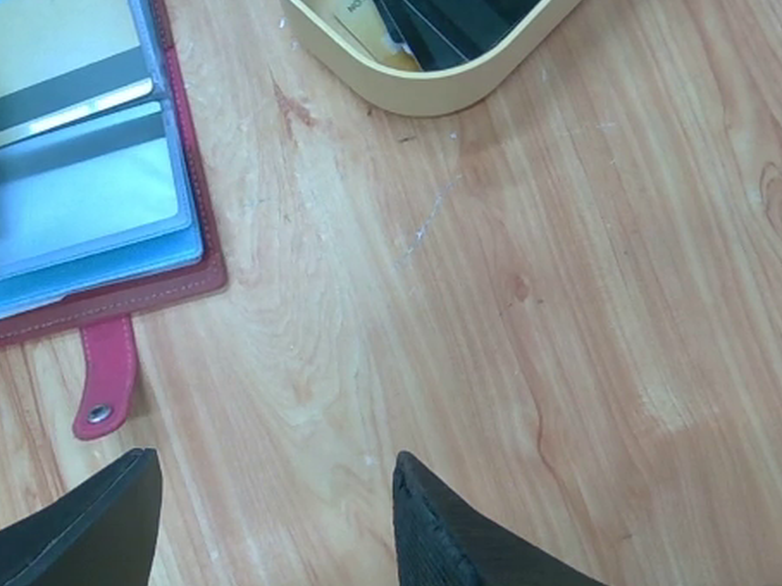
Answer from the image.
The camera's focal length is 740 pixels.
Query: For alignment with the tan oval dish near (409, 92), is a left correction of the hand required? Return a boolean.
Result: False
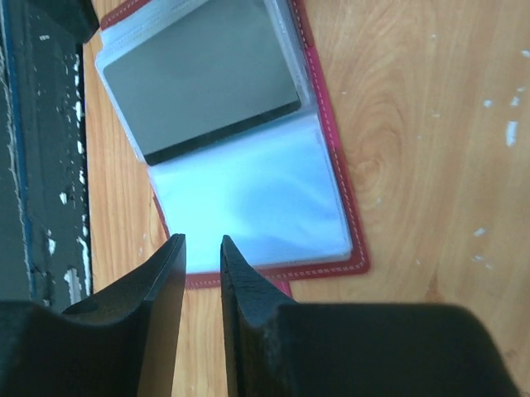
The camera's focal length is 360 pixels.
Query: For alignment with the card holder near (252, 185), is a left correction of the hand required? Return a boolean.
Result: False
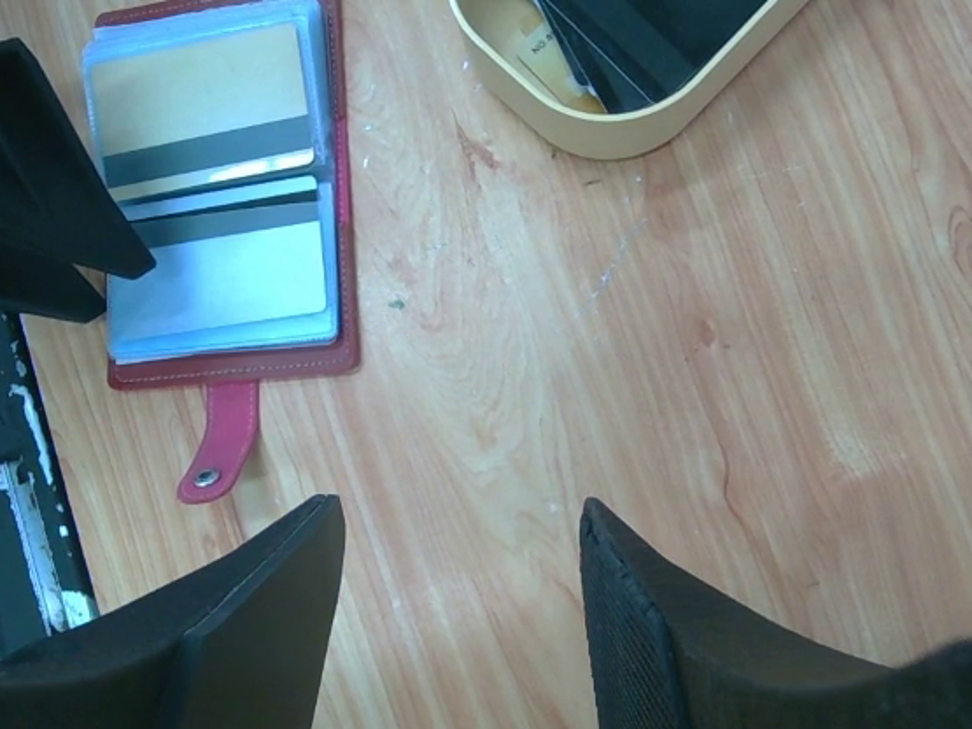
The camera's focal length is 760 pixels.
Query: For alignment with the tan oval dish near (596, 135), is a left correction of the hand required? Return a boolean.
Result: False
